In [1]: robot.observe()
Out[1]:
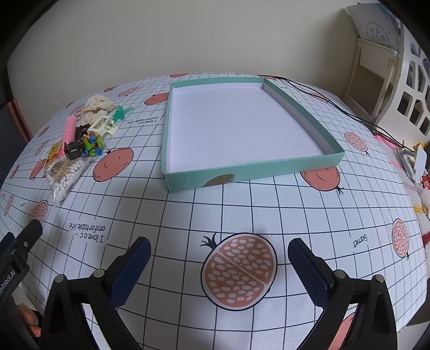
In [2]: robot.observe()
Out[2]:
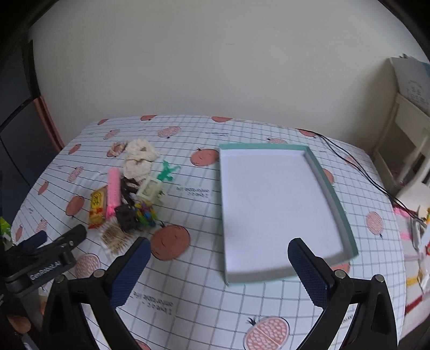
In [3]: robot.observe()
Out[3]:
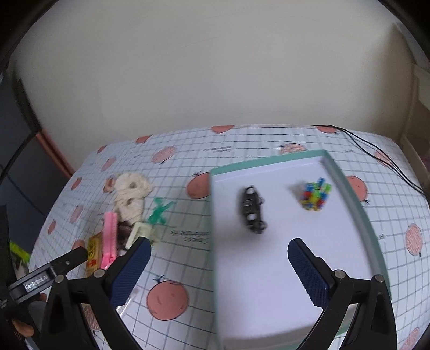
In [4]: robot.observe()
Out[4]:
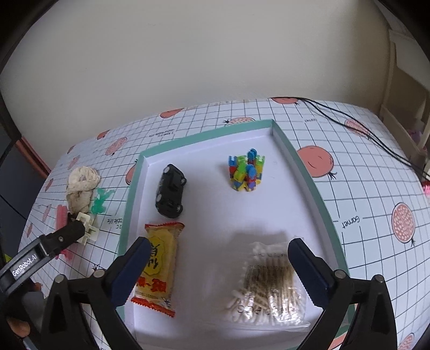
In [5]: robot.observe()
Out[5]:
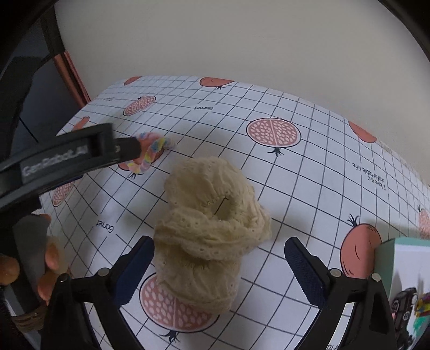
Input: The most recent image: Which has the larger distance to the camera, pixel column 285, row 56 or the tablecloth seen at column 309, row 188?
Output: pixel column 285, row 56
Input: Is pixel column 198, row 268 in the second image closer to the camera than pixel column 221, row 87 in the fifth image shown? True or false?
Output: true
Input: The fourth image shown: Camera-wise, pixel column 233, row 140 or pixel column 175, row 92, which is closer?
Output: pixel column 233, row 140
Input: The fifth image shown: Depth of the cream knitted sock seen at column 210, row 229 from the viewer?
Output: 3.9 inches
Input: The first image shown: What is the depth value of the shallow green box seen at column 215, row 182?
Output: 6.7 inches
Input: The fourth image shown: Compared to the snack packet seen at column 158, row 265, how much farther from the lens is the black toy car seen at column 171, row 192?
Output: 2.3 inches
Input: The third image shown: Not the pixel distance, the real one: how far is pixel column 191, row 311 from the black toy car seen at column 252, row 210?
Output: 6.5 inches
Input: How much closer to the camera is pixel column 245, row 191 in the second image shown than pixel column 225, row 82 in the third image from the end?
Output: 2.7 inches
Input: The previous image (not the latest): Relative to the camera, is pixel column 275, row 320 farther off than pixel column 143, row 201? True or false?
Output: false
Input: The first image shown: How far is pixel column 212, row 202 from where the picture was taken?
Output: 6.5 inches
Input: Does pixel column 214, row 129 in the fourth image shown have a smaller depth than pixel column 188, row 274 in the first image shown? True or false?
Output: false
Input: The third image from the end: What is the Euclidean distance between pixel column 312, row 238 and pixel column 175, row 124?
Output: 20.4 inches
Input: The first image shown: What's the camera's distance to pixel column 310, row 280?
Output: 2.8 inches
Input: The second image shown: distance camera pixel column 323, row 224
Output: 10.3 inches
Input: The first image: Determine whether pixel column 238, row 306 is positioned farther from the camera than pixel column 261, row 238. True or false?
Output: false
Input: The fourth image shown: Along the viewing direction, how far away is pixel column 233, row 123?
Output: 11.9 inches
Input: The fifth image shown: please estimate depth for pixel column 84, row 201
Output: 6.7 inches
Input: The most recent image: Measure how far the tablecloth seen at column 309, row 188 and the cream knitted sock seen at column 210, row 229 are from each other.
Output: 4.5 inches
